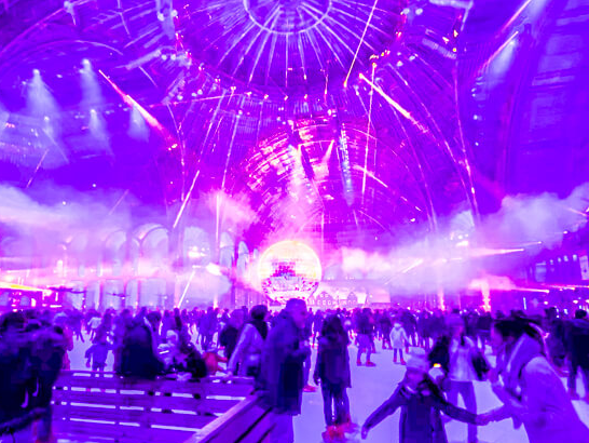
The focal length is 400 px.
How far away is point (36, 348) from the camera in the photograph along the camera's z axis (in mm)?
3624

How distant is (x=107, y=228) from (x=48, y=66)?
11.7 m

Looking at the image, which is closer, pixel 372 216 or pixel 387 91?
pixel 387 91

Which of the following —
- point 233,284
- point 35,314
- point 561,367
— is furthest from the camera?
point 233,284

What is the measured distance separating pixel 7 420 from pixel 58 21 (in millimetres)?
16763

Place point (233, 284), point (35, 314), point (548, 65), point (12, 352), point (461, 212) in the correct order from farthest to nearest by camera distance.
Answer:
point (233, 284)
point (461, 212)
point (548, 65)
point (35, 314)
point (12, 352)

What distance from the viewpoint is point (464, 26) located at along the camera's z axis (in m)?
16.4

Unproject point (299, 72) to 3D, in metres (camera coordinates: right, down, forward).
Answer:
(0.23, -8.47, 22.81)

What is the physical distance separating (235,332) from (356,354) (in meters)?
8.32

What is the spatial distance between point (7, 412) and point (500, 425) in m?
6.47

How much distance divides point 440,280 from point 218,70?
2102cm

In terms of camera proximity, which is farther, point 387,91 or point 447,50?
point 387,91

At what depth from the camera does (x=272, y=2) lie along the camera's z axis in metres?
18.3

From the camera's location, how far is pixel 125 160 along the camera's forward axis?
26.4 metres

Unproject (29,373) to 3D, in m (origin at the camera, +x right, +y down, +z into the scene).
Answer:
(-2.24, 1.28, 3.29)

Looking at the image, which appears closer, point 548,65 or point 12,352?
point 12,352

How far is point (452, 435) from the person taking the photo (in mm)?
5705

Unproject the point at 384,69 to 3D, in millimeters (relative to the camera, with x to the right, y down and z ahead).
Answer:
(4588, -7802, 20749)

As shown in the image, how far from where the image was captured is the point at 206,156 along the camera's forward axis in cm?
2702

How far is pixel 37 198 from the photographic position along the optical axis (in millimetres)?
26412

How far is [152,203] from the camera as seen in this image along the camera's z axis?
27378mm

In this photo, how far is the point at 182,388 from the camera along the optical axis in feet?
15.4

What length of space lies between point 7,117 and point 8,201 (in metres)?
5.58
